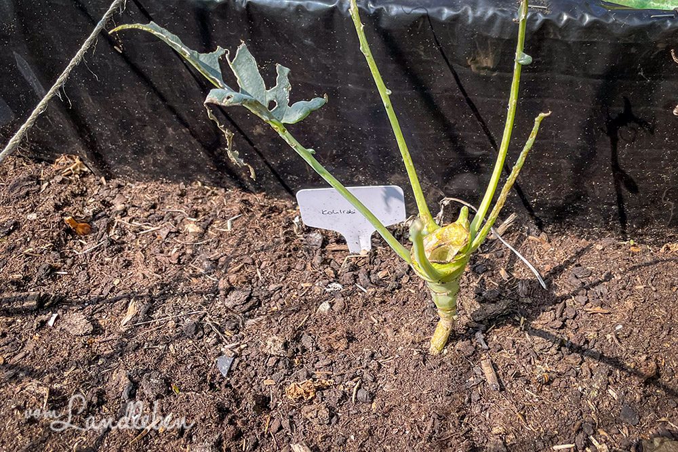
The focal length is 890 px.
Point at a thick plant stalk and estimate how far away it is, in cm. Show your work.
Location: (444, 311)
Edge pixels: (437, 354), (464, 263)
Apparent size = √((464 − 437)² + (354 − 263)²) = 95 px
Real size ≈ 5.3 cm
Depth = focal length × real size ÷ apparent size = 890 × 5.3 ÷ 95 = 49.7 cm
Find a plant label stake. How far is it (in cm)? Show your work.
Location: (348, 216)
Edge pixels: (301, 212), (404, 211)
Apparent size = √((404 − 301)² + (212 − 211)²) = 103 px
Real size ≈ 6.5 cm
Depth = focal length × real size ÷ apparent size = 890 × 6.5 ÷ 103 = 56.2 cm
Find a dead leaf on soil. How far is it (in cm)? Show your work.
Location: (306, 389)
Edge pixels: (285, 394), (333, 381)
Apparent size = √((333 − 285)² + (394 − 381)²) = 50 px
Real size ≈ 2.9 cm
Depth = focal length × real size ÷ apparent size = 890 × 2.9 ÷ 50 = 51.6 cm
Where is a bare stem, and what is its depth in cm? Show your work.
Location: (508, 183)
Edge pixels: (473, 250), (544, 113)
Apparent size = √((544 − 473)² + (250 − 113)²) = 154 px
Real size ≈ 7.9 cm
Depth = focal length × real size ÷ apparent size = 890 × 7.9 ÷ 154 = 45.7 cm
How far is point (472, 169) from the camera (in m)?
0.574
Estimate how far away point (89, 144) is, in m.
0.645
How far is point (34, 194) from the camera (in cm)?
63.2
